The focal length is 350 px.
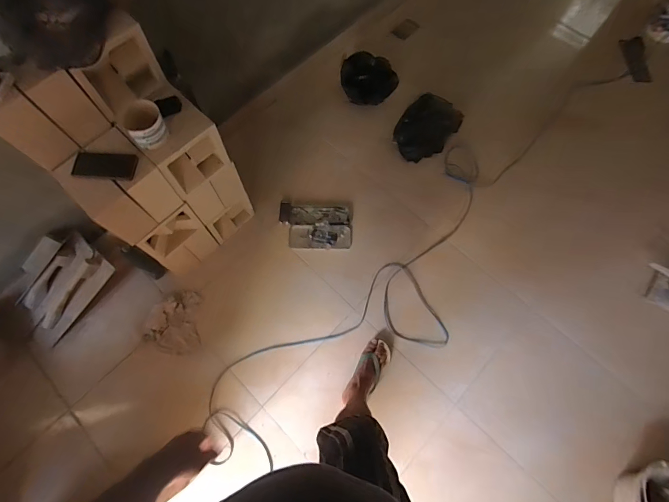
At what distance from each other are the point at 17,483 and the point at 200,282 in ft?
3.006

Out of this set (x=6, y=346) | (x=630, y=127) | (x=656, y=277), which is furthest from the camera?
(x=630, y=127)

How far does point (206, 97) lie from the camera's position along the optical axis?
1466 millimetres

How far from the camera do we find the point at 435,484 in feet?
4.096

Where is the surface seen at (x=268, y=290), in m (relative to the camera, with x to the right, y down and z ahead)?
(-0.265, 0.158, 1.402)

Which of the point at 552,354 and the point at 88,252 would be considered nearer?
the point at 88,252

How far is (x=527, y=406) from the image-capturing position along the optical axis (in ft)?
4.760

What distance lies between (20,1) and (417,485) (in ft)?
5.581

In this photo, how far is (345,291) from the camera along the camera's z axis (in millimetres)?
1435

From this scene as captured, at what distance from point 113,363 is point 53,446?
1.094ft

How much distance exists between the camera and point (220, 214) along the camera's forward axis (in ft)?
4.284

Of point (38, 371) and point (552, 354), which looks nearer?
point (38, 371)

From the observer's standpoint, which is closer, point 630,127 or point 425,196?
point 425,196

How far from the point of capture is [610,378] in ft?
4.741

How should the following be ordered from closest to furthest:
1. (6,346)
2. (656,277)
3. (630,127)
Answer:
1. (6,346)
2. (656,277)
3. (630,127)

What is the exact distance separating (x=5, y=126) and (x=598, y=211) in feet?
6.959

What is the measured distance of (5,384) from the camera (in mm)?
1235

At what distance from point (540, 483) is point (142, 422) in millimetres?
1497

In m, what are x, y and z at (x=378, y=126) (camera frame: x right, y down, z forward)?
(0.208, -0.603, 1.711)

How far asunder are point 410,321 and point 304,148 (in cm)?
90.9

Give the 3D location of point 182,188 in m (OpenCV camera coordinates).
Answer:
(-0.465, -0.191, 1.050)

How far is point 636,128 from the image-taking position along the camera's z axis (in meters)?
1.906

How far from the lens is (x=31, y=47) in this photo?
0.750 metres
